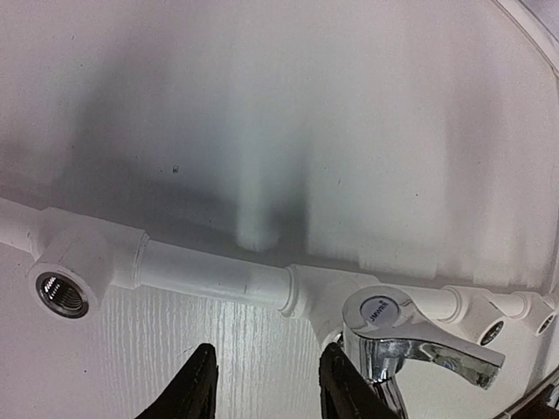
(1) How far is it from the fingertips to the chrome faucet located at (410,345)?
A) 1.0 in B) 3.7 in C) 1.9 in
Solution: C
